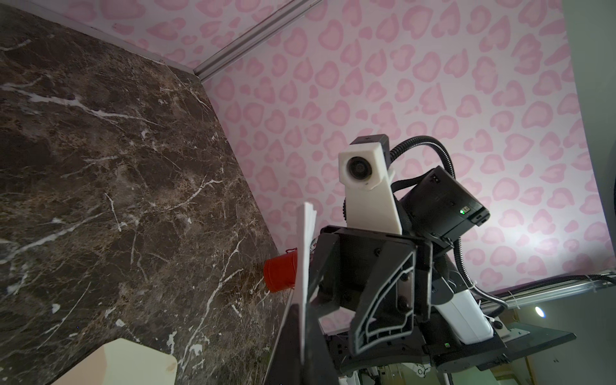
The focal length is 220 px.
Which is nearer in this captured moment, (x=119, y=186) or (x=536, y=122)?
(x=119, y=186)

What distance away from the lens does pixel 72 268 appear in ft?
0.817

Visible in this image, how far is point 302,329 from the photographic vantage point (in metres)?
0.075

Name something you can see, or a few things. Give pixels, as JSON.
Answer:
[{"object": "sheet", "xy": [305, 254]}]

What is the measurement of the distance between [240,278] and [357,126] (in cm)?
52.8

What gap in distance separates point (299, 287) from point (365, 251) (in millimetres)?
126

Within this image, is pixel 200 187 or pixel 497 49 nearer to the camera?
pixel 200 187

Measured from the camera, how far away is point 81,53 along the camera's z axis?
1.136 feet

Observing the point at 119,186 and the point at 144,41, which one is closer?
the point at 119,186

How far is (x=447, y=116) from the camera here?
631 millimetres

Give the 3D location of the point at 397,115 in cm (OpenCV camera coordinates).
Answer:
(29.7, -21.6, 64.9)

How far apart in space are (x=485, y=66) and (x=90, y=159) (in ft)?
2.934

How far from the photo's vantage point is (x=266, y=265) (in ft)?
2.053

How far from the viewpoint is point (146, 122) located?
41.9cm

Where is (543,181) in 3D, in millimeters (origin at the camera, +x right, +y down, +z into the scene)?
(714, -30, 631)

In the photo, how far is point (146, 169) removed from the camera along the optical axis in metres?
0.383

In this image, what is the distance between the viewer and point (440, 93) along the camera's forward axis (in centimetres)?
61.8

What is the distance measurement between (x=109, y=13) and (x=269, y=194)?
550 millimetres
